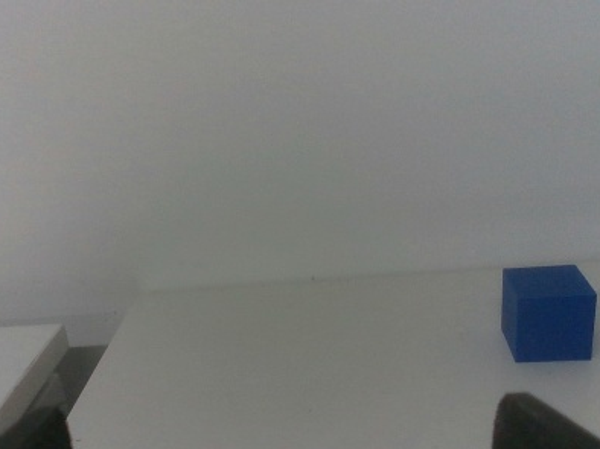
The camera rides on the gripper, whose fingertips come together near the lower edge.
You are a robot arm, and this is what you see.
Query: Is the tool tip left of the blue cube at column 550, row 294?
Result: yes
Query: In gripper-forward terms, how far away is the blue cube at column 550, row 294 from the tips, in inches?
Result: approximately 12.8 in
